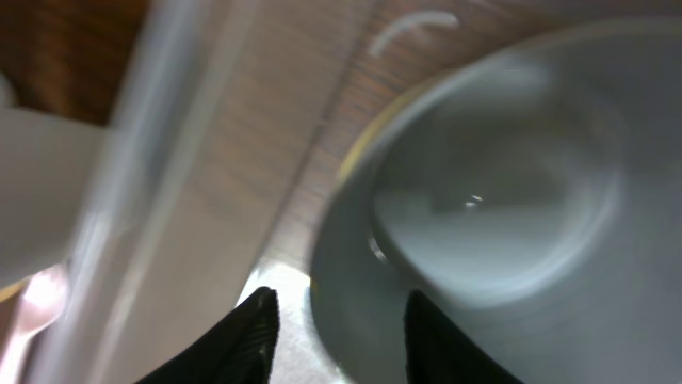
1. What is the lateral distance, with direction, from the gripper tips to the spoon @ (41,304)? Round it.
18 cm left.
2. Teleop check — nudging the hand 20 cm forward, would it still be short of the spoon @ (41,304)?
No.
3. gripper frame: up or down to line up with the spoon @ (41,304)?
Down.
